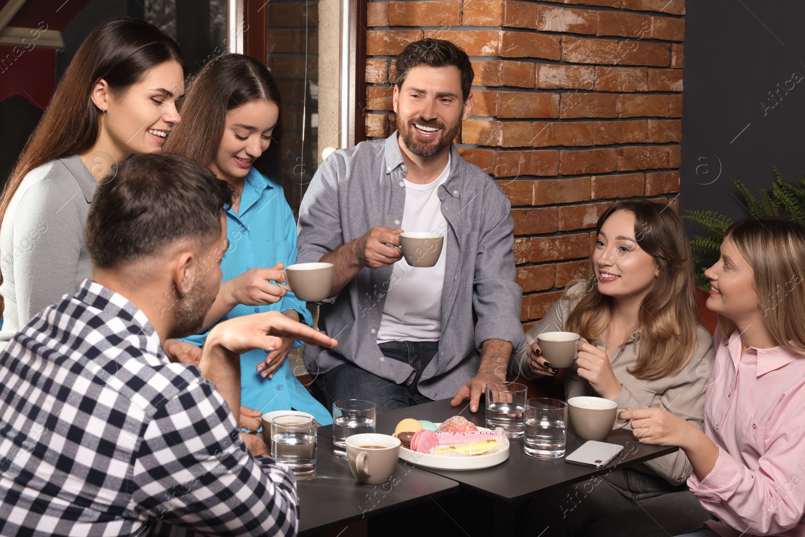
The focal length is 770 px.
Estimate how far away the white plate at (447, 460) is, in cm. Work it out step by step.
Edges: (399, 457), (509, 447)
Physical size ~ 23.1 cm
Apparent size = sqrt((509 - 399)**2 + (457 - 447)**2) = 110 px
Distance from the camera = focal length * physical size / apparent size = 770 * 23.1 / 110 = 161.7 cm
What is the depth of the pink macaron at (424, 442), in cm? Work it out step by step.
Edges: (410, 443), (439, 443)
Physical size ~ 6.2 cm
Apparent size = 439 - 410 = 29 px
Distance from the camera = focal length * physical size / apparent size = 770 * 6.2 / 29 = 164.6 cm
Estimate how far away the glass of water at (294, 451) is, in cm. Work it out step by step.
Edges: (297, 415), (297, 479)
Physical size ~ 12.9 cm
Apparent size = 479 - 415 = 64 px
Distance from the camera = focal length * physical size / apparent size = 770 * 12.9 / 64 = 155.2 cm
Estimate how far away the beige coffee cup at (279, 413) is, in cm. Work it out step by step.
Edges: (264, 440), (310, 414)
Physical size ~ 11.5 cm
Apparent size = sqrt((310 - 264)**2 + (440 - 414)**2) = 53 px
Distance from the camera = focal length * physical size / apparent size = 770 * 11.5 / 53 = 167.1 cm
